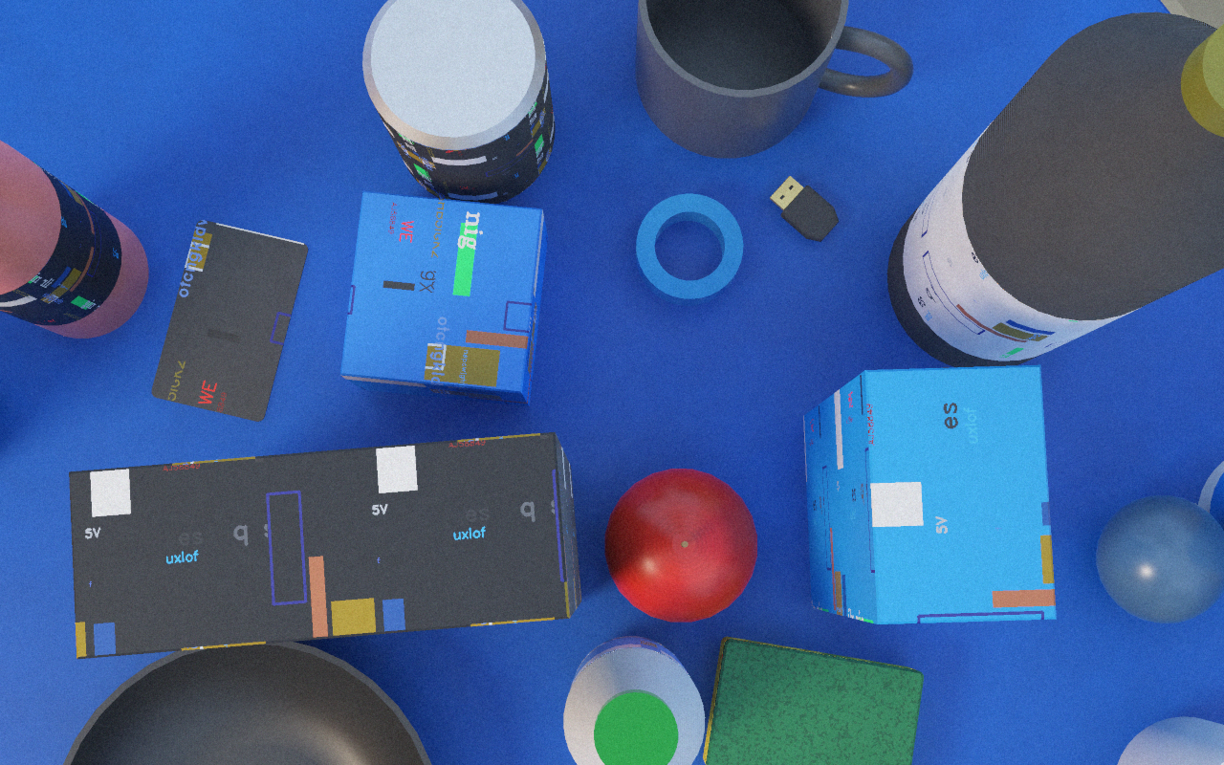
<question>Give the range difference of the ball seen at (1162, 558) relative to the surface at (891, 536).</question>
<answer>Seen from the camera, the ball seen at (1162, 558) lies further off than the surface at (891, 536) by about 0.121 m.</answer>
<question>0.7 m: is the bottle seen at (633, 707) farther than that from the camera?</question>
<answer>no</answer>
<question>Which object has the greater depth, the plug seen at (805, 209) or the can seen at (463, 94)?</question>
<answer>In this photo, of the plug seen at (805, 209) and the can seen at (463, 94), the more distant one is the plug.</answer>
